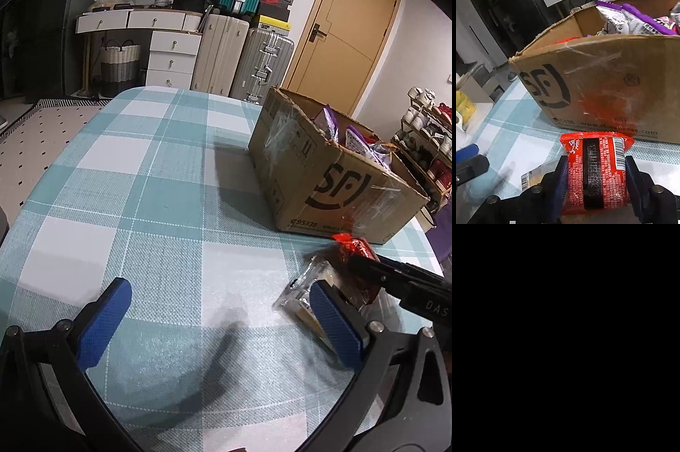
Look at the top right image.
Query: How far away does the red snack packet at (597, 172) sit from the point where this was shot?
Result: It's roughly 3.9 inches from the lens.
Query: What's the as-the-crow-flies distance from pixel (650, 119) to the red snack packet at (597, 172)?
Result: They're about 2.3 inches apart.
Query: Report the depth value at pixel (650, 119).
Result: 4.2 inches.
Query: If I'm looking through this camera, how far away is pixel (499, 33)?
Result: Somewhere near 95.8 inches.
